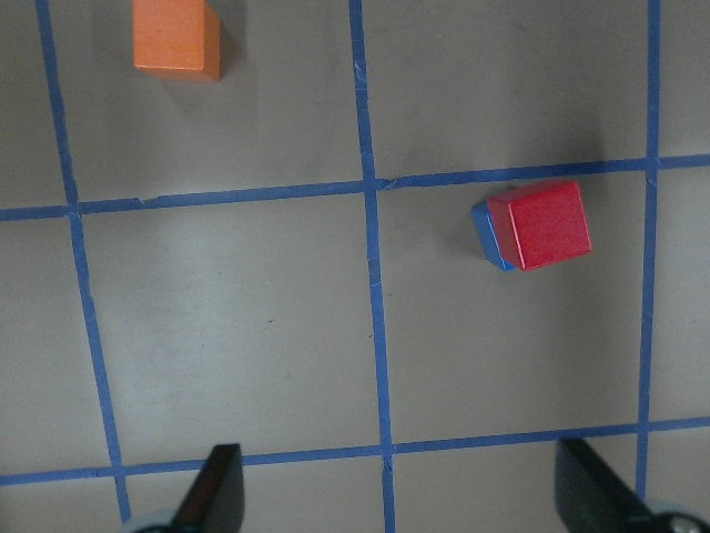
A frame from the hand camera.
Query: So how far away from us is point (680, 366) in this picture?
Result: Around 46.4 centimetres
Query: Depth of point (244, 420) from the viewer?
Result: Around 46.3 centimetres
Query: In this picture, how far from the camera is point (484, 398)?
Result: Around 46.5 centimetres
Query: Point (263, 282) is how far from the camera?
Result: Around 44.0 centimetres
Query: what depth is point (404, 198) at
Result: Around 43.0 centimetres
